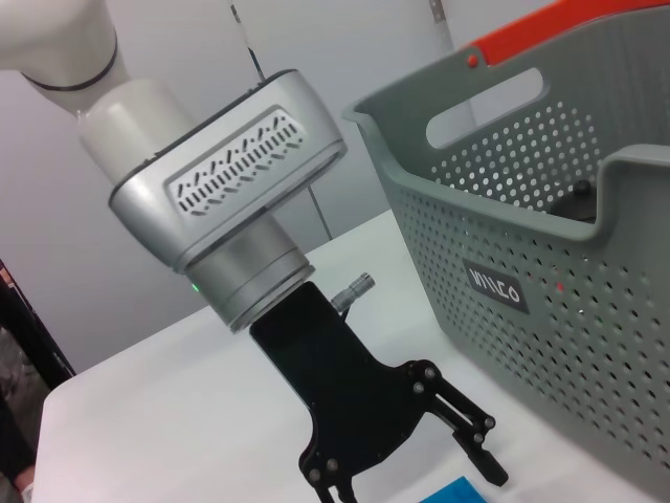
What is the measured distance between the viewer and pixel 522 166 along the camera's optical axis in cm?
52.3

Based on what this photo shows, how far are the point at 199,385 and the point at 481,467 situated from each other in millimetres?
306

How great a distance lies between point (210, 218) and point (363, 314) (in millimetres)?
316

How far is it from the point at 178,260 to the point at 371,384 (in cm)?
11.2

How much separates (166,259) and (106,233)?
22.25 inches

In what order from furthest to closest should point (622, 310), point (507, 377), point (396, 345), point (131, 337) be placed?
point (131, 337) > point (396, 345) > point (507, 377) > point (622, 310)

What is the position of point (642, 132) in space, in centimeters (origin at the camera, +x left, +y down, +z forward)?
(-24.7, -10.0, 52.6)

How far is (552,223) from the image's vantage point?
0.843 ft

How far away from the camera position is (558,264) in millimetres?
272

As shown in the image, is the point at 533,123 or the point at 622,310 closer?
the point at 622,310

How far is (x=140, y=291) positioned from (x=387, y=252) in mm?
355

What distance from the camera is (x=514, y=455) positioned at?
364mm

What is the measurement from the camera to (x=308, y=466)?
0.31 metres

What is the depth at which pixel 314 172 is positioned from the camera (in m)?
0.28

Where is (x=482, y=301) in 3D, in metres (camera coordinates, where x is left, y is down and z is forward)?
(-0.080, 0.026, 0.362)

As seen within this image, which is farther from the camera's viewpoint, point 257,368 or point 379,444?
point 257,368

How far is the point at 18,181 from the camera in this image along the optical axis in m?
0.76

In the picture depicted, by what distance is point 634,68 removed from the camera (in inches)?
19.78

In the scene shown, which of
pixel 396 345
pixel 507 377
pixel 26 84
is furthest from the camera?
pixel 26 84

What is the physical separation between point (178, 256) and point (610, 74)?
39.8cm

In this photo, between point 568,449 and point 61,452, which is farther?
point 61,452

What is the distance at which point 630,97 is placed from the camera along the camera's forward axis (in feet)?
1.69

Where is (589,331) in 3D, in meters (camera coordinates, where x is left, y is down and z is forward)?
(-0.108, 0.033, 0.277)
